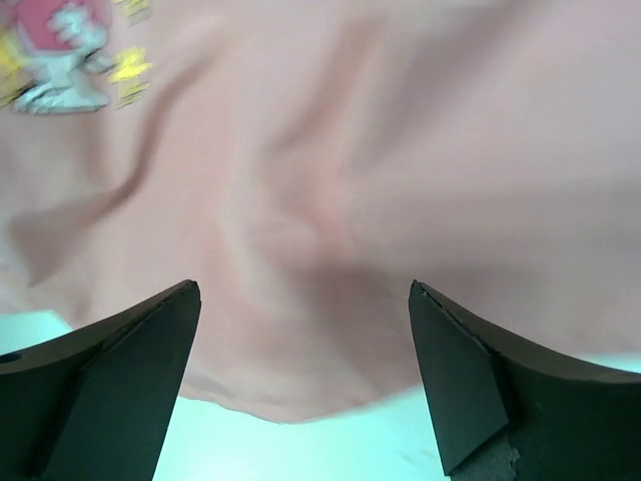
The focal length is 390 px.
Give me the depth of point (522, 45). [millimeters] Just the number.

213

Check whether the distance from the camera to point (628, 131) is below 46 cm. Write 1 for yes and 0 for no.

1

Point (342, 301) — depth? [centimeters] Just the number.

28

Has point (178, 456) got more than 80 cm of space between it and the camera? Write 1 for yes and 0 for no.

0

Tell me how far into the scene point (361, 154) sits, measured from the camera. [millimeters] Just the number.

241

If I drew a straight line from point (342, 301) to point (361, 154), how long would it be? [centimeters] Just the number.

10

